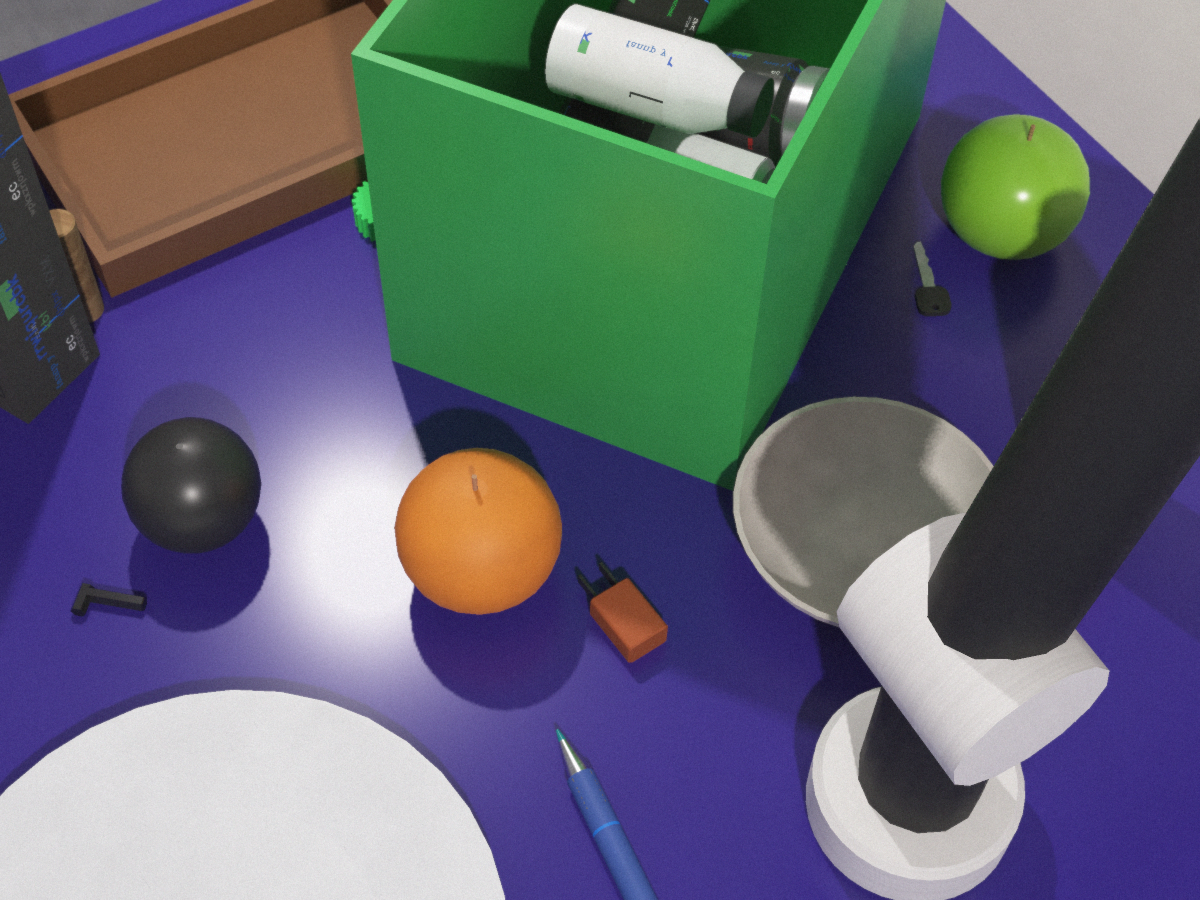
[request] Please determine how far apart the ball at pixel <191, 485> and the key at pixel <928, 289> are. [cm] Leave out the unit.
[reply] 42.0
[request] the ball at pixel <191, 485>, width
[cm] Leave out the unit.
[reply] 6.5
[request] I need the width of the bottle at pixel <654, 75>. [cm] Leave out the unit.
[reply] 4.4
